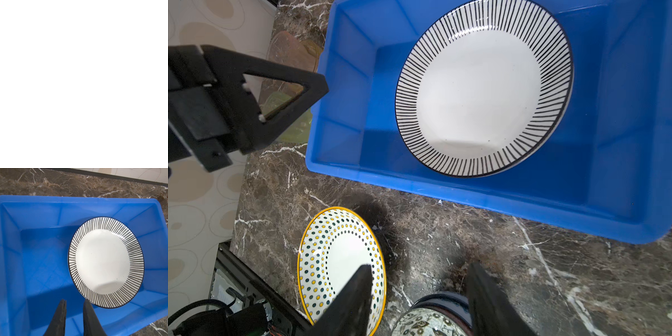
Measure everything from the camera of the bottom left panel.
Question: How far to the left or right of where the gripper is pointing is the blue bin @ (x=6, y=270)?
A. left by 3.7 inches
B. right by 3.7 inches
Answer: A

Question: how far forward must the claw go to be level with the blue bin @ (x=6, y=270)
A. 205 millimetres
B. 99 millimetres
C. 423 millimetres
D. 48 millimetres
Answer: D

